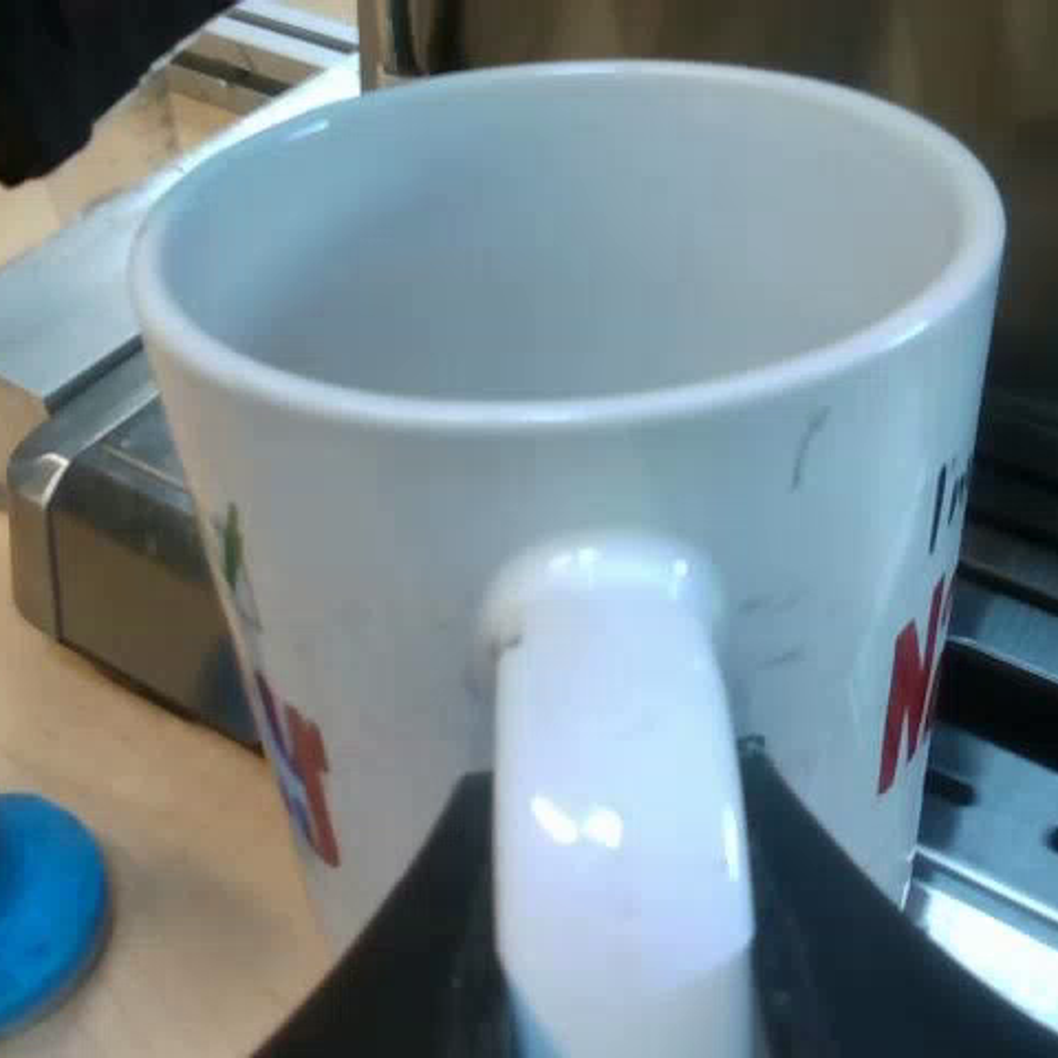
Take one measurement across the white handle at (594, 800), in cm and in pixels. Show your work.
Real size ≈ 1.7 cm
Edge pixels: (494, 805), (741, 794)
Apparent size = √((741 - 494)² + (805 - 794)²) = 247 px
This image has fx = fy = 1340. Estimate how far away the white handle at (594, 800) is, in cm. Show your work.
Distance = focal length · real size / apparent size = 1340 · 1.7 / 247 = 9.2 cm
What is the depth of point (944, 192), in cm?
13.8
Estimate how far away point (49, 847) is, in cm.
26.4
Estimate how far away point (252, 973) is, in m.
0.265
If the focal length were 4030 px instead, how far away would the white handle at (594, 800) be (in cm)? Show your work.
Distance = focal length · real size / apparent size = 4030 · 1.7 / 247 = 27.7 cm
